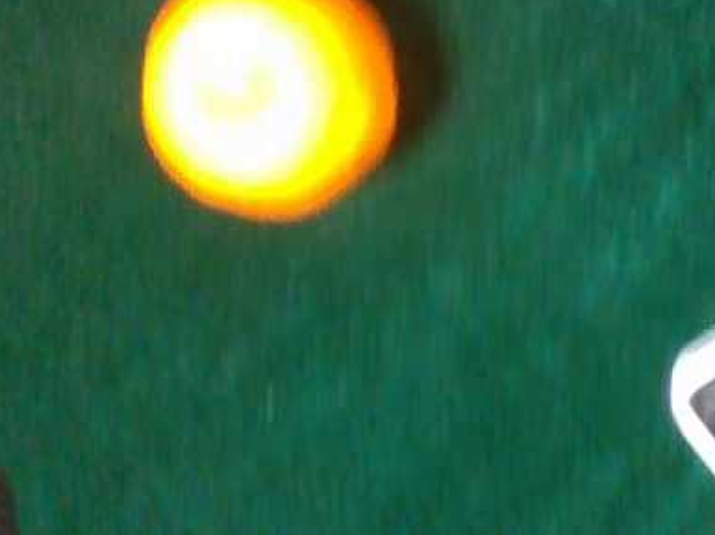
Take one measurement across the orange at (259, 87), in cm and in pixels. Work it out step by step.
Real size ≈ 7.4 cm
Opposite edges: (143, 87), (395, 87)
Apparent size = 395 - 143 = 252 px
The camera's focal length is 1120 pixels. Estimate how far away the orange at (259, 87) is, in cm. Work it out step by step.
Depth = focal length × real size / apparent size = 1120 × 7.4 / 252 = 32.9 cm
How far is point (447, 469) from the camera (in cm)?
39.3
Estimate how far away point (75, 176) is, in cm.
39.5
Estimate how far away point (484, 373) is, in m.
0.39
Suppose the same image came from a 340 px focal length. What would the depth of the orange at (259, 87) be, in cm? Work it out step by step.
Depth = focal length × real size / apparent size = 340 × 7.4 / 252 = 10.0 cm
